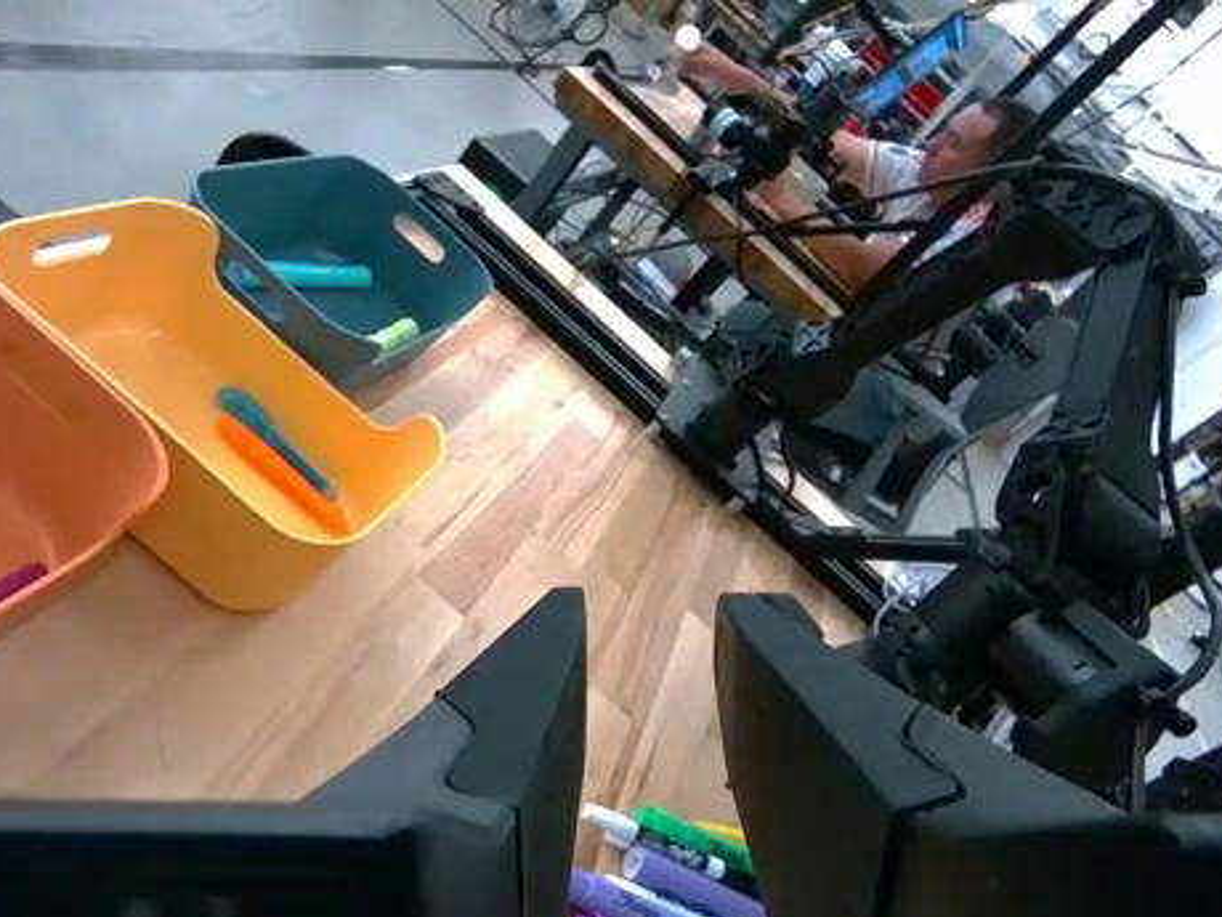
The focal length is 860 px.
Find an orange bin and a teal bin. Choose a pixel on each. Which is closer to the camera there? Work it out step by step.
Orange bin: pixel (107, 267), depth ≈ 44.0 cm
Teal bin: pixel (312, 208), depth ≈ 61.7 cm
Compare the depths: 44.0 < 61.7
Closer to the camera: orange bin
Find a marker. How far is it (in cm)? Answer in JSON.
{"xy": [620, 827], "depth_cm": 45.6}
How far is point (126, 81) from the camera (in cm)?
229.6
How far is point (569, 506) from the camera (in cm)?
65.7
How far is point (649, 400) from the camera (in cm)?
84.3
